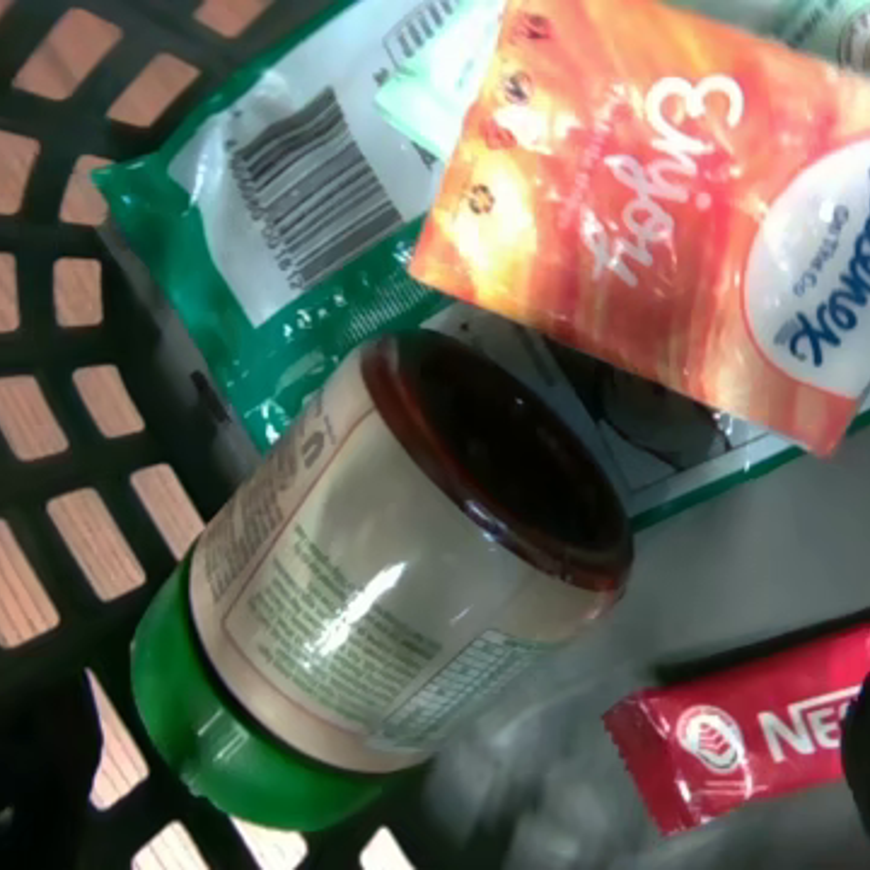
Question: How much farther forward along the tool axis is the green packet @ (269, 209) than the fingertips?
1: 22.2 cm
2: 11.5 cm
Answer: 2: 11.5 cm

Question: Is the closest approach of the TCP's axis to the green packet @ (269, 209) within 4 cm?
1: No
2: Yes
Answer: 1: No

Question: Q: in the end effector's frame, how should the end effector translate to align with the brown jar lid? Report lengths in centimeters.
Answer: right by 0.6 cm; up by 1.0 cm

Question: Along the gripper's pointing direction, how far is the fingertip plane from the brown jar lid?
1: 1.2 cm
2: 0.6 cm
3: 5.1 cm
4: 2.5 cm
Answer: 3: 5.1 cm

